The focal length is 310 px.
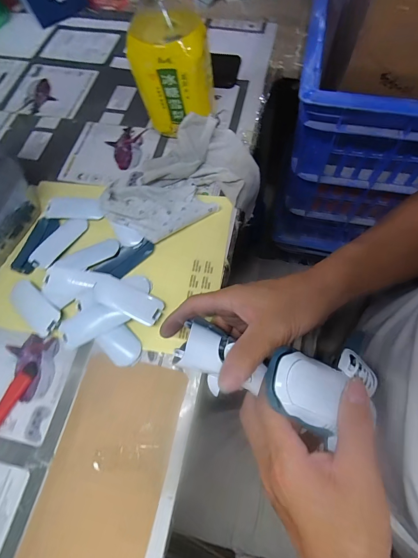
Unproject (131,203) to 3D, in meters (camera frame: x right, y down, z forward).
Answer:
(-0.096, -0.100, 0.382)

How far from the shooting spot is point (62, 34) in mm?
559

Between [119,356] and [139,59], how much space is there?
0.34m

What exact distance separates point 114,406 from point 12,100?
0.53 metres

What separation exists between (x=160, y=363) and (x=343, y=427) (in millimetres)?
188

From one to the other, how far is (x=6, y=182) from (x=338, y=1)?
78.8 centimetres

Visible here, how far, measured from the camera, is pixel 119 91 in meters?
0.49

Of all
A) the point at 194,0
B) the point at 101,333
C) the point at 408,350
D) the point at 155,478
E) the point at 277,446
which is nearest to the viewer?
the point at 277,446

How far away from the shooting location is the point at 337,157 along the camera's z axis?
1.450ft

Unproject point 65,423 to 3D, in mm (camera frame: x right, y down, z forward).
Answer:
(-145, 143, 348)

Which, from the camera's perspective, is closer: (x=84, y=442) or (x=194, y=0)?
(x=84, y=442)

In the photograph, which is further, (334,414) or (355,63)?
(355,63)

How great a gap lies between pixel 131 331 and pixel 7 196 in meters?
0.22

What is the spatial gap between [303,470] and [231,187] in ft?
1.02

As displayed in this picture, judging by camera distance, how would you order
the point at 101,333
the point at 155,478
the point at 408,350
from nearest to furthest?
the point at 408,350
the point at 155,478
the point at 101,333

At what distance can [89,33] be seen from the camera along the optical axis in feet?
1.82

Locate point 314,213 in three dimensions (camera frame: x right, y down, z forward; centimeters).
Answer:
(22.0, -14.1, 60.5)

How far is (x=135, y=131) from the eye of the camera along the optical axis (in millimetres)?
465

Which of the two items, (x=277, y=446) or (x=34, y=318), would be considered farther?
(x=34, y=318)

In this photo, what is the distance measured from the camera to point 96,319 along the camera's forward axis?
1.187 ft

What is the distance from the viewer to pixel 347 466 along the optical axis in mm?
240

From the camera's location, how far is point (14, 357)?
37.3 cm

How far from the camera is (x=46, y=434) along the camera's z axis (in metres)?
0.35
